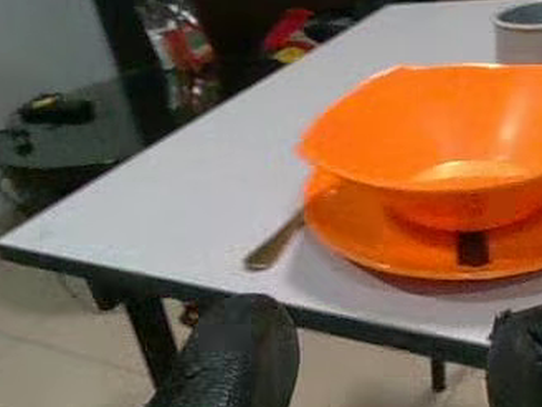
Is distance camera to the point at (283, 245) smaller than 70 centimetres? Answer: yep
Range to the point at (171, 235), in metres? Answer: I'd say 0.474 metres.
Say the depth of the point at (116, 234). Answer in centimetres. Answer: Approximately 49.7 centimetres.
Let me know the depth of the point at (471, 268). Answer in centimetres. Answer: Depth: 34.6 centimetres.
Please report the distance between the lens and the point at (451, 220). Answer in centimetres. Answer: Approximately 35.9 centimetres.
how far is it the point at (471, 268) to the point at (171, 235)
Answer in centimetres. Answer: Estimated: 21.7 centimetres.
